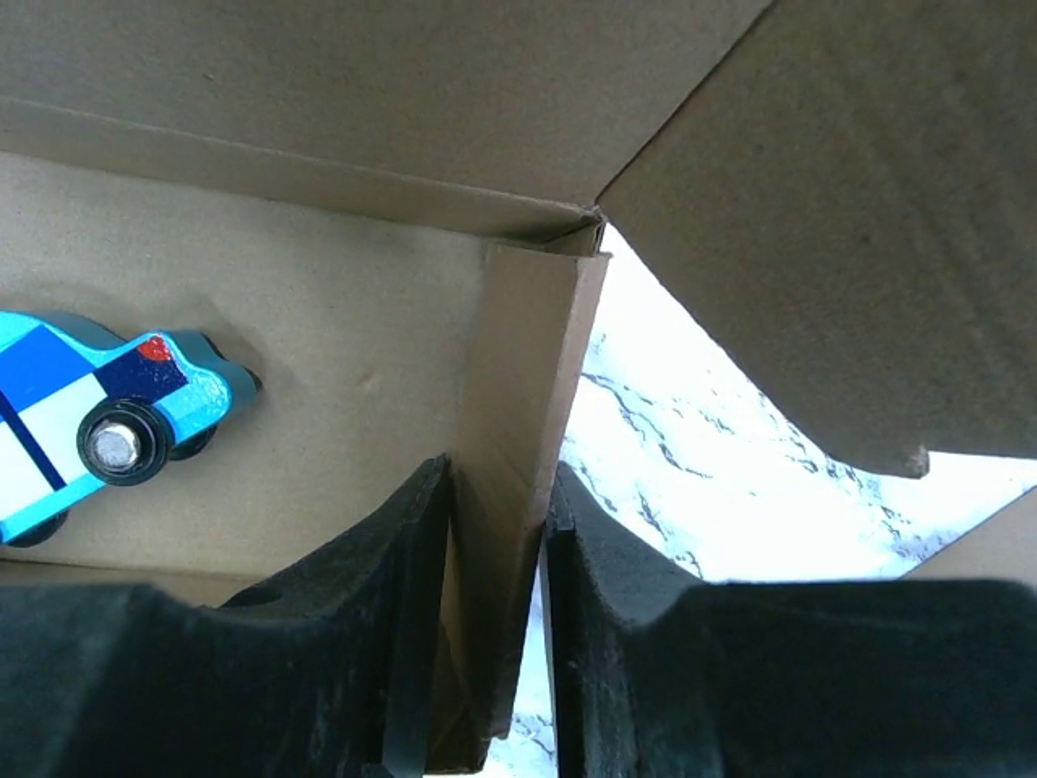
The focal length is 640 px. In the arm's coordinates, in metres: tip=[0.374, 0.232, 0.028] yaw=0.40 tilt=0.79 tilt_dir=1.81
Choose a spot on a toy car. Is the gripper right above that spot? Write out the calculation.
Toy car: pixel (99, 409)
Going straight down, the gripper lands at: (492, 470)
Gap right in the picture ≈ -0.075 m
Gap up in the picture ≈ 0.020 m
Picture right, in the arm's axes = (cos(yaw), sin(yaw)) = (cos(0.40), sin(0.40)) = (0.921, 0.389)
Picture up, in the arm's axes = (-sin(yaw), cos(yaw)) = (-0.389, 0.921)
Move = gap right × picture right + gap up × picture up = -0.075 × (0.921, 0.389) + 0.020 × (-0.389, 0.921) = (-0.077, -0.011) m
New position = tip + move = (0.374, 0.232) + (-0.077, -0.011) = (0.297, 0.221) m
Length of the move = √((-0.077)² + (-0.011)²) = 0.078 m
Lined up (within 0.02 m)? 0.078 ≥ 0.02, so no
